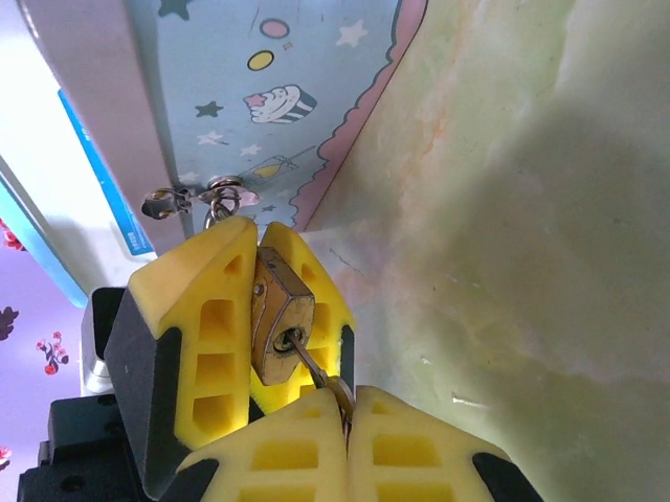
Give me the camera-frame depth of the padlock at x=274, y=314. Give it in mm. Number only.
100

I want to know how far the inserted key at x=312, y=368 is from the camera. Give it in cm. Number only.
10.2

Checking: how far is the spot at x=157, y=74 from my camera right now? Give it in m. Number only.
0.084

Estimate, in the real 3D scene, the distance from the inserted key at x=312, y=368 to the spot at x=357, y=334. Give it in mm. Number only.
76

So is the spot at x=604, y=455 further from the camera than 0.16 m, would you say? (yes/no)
no

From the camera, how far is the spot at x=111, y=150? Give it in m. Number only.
0.102

